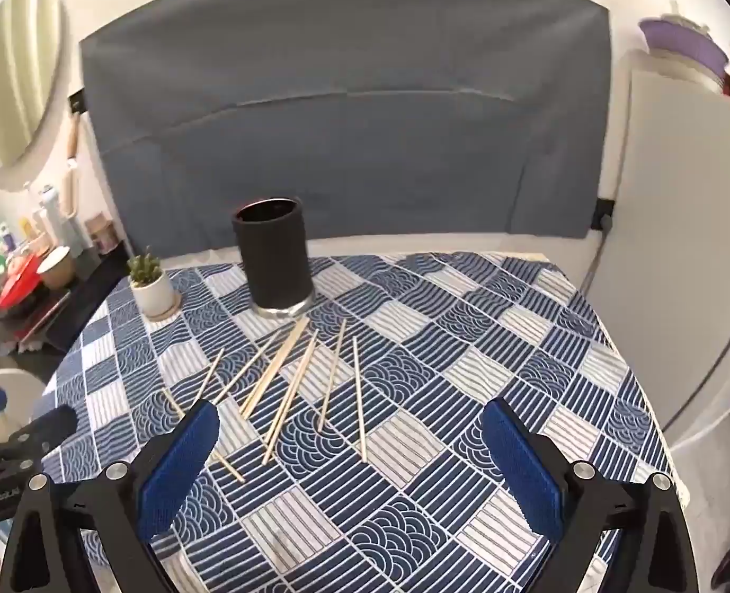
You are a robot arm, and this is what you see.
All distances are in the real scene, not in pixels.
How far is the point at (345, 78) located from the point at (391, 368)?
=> 0.50 meters
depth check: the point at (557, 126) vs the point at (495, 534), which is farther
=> the point at (557, 126)
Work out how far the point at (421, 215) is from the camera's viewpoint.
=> 0.67 meters
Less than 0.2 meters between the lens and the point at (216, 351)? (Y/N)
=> N
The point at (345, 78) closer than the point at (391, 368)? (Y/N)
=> N
